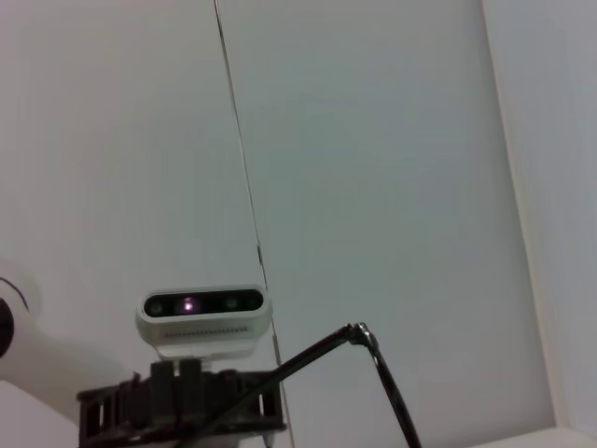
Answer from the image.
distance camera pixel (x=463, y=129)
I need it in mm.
About 842 millimeters
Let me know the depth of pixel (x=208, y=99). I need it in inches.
About 31.4 inches
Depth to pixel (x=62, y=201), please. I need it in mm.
About 771 millimeters
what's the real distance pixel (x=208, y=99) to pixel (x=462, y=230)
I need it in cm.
About 41.4 centimeters
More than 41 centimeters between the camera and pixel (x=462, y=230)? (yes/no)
Yes
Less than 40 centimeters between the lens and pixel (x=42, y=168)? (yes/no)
No
